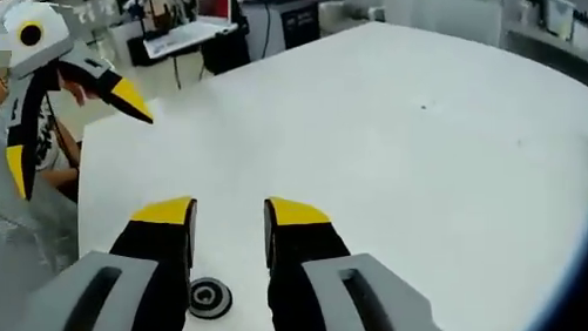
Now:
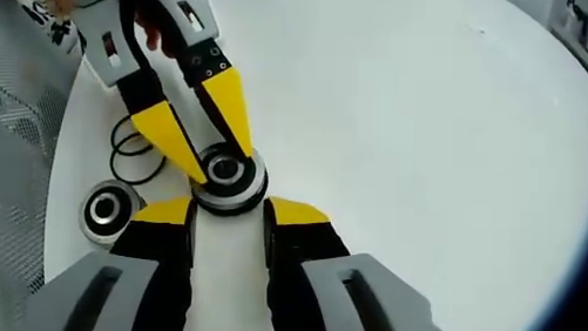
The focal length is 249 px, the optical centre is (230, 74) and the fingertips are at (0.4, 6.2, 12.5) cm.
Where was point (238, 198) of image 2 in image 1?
[213, 311]
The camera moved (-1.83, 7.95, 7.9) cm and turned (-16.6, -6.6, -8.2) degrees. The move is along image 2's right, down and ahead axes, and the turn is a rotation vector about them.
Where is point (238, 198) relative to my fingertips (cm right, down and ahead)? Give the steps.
Same point in image 1: (213, 311)
Lens distortion: too large to triangulate
Depth ≈ 11.3 cm
Right of the camera ≈ 0.4 cm
Down from the camera ≈ 6.1 cm
Offset = (right, down, depth) − fingertips = (0.4, 6.1, 11.3) − (0.4, 6.2, 12.5) = (0.0, -0.1, -1.2) cm
If I closed now, would that point be between the fingertips? yes
